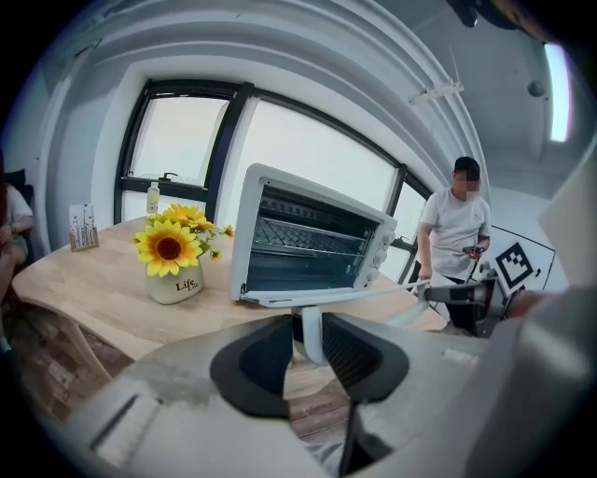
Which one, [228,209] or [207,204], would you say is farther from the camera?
[228,209]

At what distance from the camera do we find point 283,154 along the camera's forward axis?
997 millimetres

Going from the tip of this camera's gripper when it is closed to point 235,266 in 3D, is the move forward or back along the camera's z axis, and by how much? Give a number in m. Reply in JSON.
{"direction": "forward", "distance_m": 0.121}

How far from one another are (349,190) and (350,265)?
1045 millimetres

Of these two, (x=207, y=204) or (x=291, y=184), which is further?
(x=207, y=204)

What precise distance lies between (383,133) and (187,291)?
4.983ft

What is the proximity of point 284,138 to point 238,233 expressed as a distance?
3.576ft

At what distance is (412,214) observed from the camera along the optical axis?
1556 millimetres

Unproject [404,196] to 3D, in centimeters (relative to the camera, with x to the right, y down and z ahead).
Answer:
(124.2, -53.6, 141.1)

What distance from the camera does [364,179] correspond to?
4.110 feet

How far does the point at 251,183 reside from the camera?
0.196 meters

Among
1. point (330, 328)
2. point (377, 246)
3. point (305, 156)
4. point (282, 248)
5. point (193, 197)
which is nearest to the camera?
point (330, 328)

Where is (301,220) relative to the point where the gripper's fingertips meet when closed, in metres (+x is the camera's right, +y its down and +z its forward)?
(-0.005, -0.095, 0.172)

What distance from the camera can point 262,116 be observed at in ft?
2.800

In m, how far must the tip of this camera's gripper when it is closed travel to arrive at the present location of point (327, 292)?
0.274

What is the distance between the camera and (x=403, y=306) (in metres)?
0.419

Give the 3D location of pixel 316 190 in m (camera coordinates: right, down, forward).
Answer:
(0.029, -0.089, 0.239)

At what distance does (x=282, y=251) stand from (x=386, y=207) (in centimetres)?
154.8

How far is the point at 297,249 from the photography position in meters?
0.304

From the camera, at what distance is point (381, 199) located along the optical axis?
1.384m

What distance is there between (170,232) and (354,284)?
456 mm

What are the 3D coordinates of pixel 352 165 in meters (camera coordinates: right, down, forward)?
(0.484, -0.706, 1.173)

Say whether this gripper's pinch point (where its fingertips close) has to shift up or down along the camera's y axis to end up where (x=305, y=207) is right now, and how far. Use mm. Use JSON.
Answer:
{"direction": "up", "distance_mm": 120}

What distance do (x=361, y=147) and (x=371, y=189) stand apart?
44.1cm

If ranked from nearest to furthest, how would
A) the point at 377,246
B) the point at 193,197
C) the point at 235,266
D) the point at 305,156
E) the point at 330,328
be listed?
the point at 330,328 < the point at 235,266 < the point at 377,246 < the point at 193,197 < the point at 305,156

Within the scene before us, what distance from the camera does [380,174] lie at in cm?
128.0

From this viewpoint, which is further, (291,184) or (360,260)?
(360,260)
